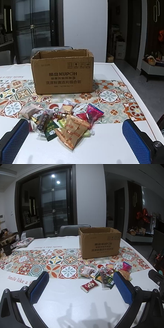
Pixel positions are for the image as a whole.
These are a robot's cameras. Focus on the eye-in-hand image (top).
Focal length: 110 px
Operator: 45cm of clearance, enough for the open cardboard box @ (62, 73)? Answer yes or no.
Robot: yes
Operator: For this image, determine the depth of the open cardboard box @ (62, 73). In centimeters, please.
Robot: The estimated depth of the open cardboard box @ (62, 73) from the camera is 41.3cm.
